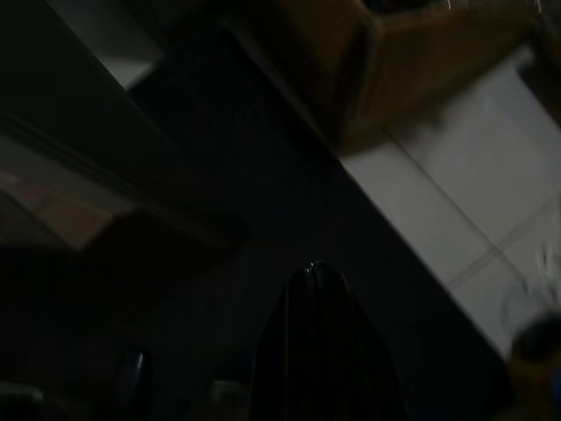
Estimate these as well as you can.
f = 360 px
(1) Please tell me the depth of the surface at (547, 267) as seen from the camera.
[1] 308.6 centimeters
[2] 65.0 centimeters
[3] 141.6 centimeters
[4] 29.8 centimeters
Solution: 2
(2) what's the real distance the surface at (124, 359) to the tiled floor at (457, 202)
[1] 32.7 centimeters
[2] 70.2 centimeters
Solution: 2
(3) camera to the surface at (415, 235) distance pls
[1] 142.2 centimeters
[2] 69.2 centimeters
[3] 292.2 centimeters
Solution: 2
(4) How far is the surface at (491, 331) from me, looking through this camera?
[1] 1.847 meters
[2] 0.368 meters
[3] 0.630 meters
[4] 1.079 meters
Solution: 3
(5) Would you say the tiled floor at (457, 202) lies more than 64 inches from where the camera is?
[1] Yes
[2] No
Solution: 2
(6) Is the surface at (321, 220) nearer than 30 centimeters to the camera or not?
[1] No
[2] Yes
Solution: 1
